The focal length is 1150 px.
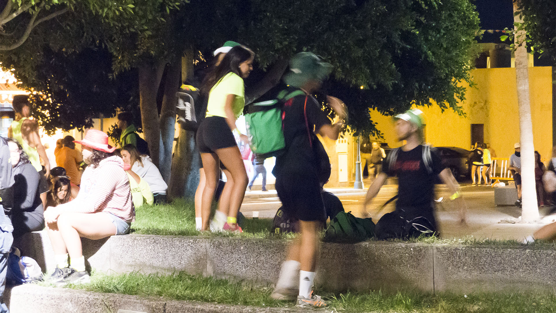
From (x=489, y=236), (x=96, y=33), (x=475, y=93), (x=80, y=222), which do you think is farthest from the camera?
(x=475, y=93)

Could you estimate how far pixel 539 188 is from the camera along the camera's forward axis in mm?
25406

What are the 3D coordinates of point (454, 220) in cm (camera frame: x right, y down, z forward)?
(322, 118, 2098)

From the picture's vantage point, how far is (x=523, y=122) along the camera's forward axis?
2144 cm

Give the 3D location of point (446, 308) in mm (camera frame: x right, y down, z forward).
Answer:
(1237, 1116, 8437)

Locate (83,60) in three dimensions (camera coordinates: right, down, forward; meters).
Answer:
(-4.25, -2.10, 25.19)

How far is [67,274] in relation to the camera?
424 inches

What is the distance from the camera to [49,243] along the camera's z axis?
1174 cm

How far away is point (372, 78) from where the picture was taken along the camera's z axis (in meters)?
21.4

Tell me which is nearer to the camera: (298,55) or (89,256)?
(298,55)

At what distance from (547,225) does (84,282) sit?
4271mm

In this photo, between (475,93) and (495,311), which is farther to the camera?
(475,93)

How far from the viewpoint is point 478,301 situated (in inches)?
342

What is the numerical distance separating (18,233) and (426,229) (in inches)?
171

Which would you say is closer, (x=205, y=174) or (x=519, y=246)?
(x=519, y=246)

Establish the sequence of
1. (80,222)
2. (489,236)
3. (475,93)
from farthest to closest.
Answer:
1. (475,93)
2. (489,236)
3. (80,222)

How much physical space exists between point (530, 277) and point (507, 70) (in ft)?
176

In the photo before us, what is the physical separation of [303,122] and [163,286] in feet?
8.11

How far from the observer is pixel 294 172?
8.27 m

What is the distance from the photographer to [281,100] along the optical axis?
28.2 feet

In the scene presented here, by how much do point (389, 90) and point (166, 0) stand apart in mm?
8612

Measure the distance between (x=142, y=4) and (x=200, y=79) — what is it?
358 centimetres

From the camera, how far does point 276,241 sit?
10.0 metres
